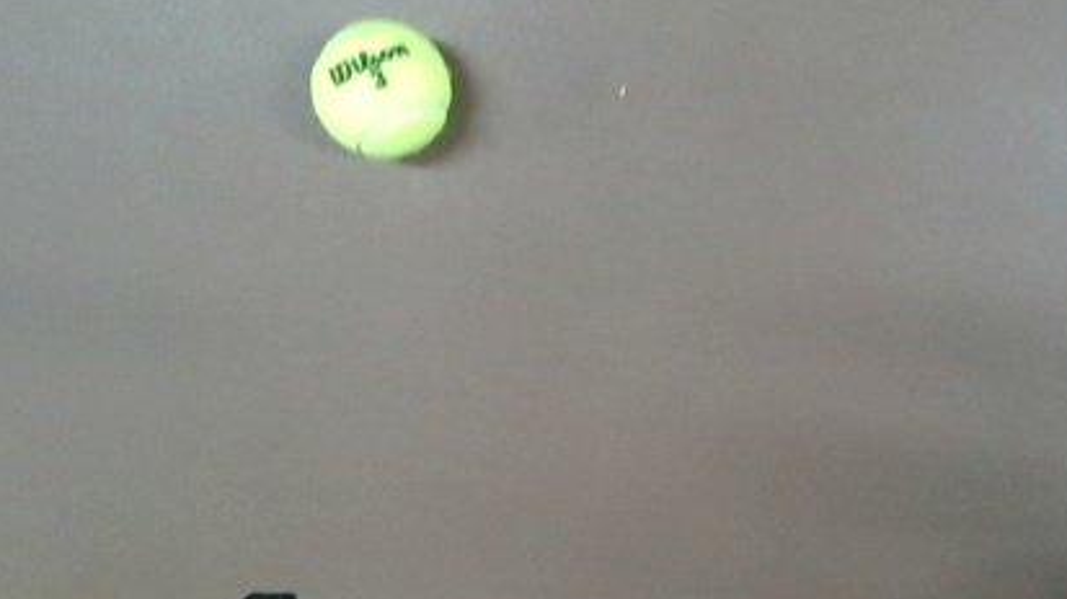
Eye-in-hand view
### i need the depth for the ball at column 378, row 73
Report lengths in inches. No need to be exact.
19 in

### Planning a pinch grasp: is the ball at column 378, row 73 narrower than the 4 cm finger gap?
No

